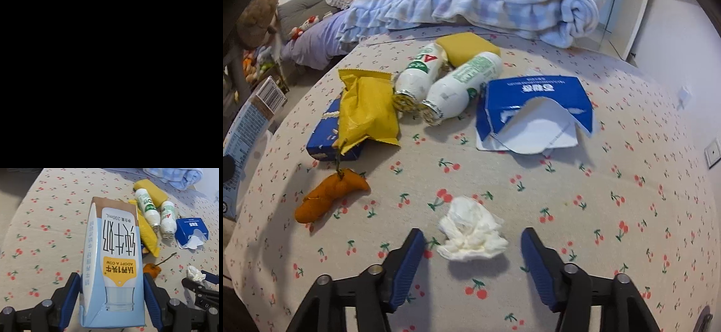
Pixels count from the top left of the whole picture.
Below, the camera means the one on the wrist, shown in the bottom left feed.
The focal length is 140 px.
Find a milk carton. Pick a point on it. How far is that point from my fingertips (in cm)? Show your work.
Where the fingertips would meet: pixel (110, 277), depth ≈ 13.1 cm
Milk carton: pixel (113, 257), depth ≈ 10.8 cm
Forward = object depth - fingertip depth = 10.8 - 13.1 = -2.3 cm
Right of the fingertips ≈ 0.3 cm
Down from the fingertips ≈ -2.2 cm
Straight-line distance = √(forward² + right² + down²) = √((-2.3)² + 0.3² + (-2.2)²) = 3.2 cm
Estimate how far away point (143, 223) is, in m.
0.250
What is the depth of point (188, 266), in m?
0.272
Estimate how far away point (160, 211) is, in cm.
34.7
